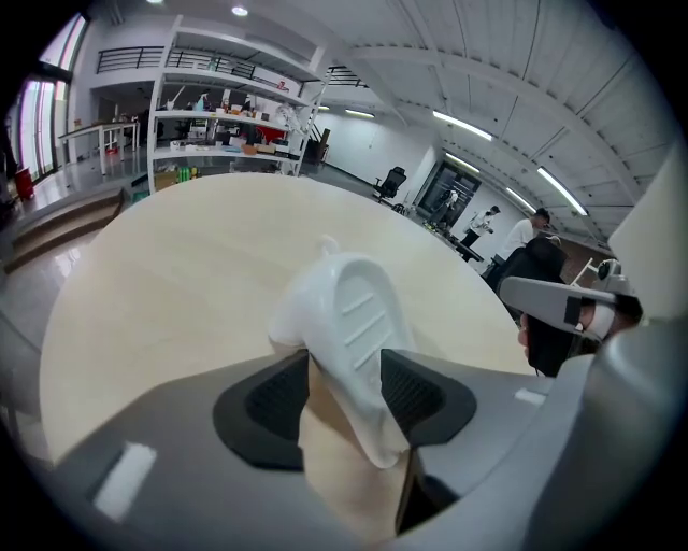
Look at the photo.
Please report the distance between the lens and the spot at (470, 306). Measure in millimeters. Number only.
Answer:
326
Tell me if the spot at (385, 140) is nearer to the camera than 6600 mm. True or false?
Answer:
true
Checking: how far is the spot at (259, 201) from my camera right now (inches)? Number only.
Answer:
12.5
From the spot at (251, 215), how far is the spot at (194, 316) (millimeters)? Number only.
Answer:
214
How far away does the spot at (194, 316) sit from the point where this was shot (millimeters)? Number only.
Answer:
111
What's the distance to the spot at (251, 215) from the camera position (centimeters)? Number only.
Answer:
26.5
